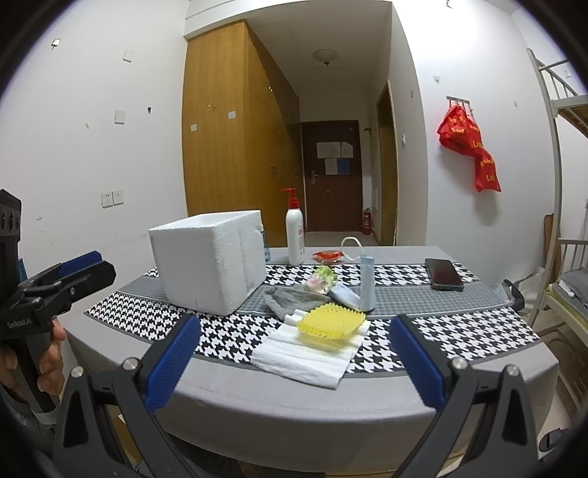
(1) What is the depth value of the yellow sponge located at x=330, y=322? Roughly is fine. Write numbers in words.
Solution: thirty centimetres
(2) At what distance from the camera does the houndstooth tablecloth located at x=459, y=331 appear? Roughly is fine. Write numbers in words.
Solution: twenty-seven centimetres
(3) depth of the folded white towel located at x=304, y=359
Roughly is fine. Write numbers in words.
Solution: twenty-five centimetres
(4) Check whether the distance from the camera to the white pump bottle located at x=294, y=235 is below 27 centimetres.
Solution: no
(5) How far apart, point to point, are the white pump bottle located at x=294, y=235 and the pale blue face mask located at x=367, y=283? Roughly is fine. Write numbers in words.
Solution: twenty-seven centimetres
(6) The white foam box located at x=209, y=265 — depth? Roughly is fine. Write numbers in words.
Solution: thirty-five centimetres
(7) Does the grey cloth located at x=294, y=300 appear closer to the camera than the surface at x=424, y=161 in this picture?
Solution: yes
